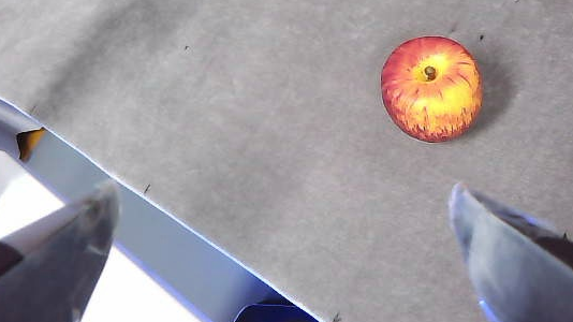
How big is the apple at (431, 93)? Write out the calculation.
Physical size ≈ 7.4 cm
Opposite edges: (431, 37), (431, 141)
Apparent size = 141 - 37 = 104 px
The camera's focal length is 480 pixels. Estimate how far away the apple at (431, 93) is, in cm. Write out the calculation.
Depth = focal length * physical size / apparent size = 480 * 7.4 / 104 = 34.2 cm
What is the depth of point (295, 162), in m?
0.413
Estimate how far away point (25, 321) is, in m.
0.091
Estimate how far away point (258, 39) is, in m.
0.492
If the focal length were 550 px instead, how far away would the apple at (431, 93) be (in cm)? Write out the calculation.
Depth = focal length * physical size / apparent size = 550 * 7.4 / 104 = 39.1 cm
